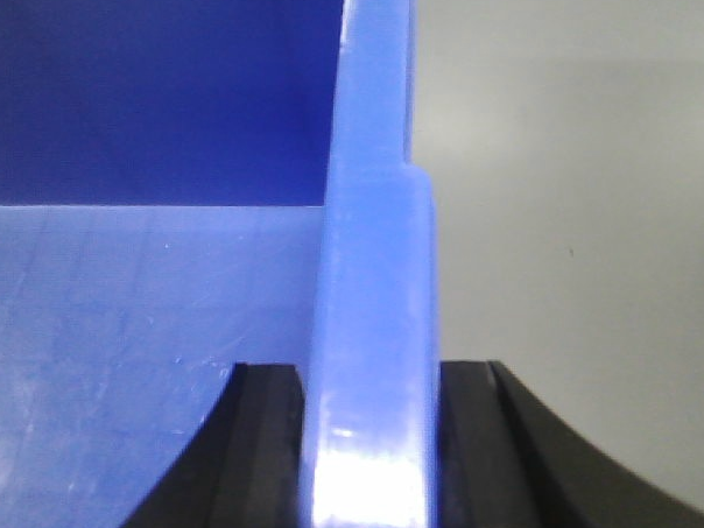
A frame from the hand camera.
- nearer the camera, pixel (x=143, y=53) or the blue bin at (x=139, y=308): pixel (x=143, y=53)
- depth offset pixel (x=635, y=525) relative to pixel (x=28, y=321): -0.227m
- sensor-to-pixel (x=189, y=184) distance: 0.297m
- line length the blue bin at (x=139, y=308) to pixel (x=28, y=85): 0.113m
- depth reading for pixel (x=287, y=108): 0.242m
